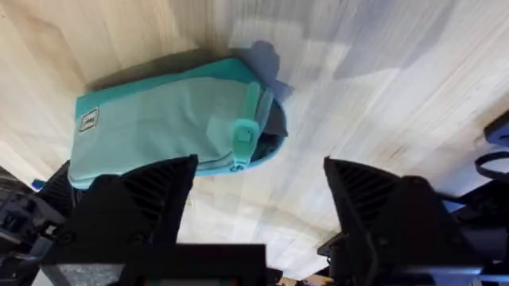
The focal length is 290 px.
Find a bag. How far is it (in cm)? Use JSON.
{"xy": [203, 111], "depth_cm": 21.8}
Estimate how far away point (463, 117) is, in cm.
24.8
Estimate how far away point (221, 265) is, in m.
0.10
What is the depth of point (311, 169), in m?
0.37
